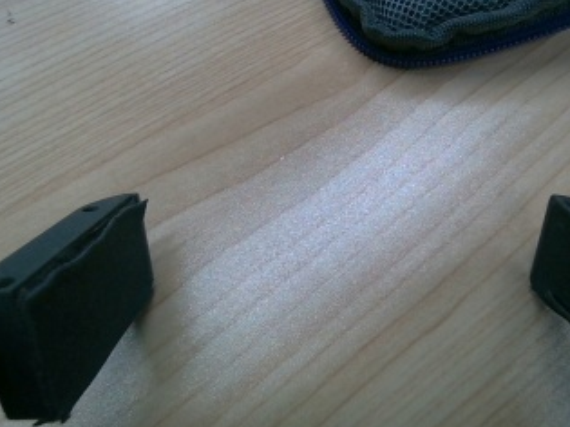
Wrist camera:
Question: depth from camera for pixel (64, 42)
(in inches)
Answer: 5.1 in

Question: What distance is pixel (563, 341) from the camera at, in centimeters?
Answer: 8.6 cm

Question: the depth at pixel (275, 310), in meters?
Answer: 0.094 m

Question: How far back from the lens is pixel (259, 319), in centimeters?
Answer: 9.4 cm

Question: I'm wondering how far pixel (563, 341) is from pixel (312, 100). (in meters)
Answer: 0.091 m

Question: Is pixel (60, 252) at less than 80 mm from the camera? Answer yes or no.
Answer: Yes

